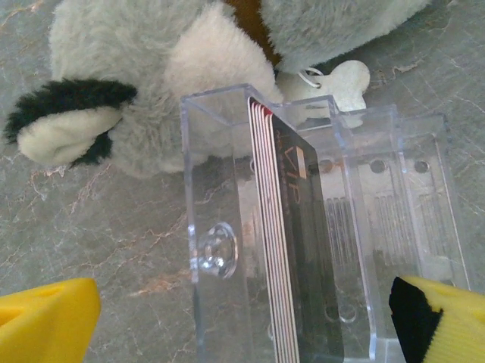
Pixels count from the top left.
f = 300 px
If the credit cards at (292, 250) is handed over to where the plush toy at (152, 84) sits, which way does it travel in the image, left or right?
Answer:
Left
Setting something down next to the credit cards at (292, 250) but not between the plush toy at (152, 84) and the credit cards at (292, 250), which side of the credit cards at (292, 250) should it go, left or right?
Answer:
Right
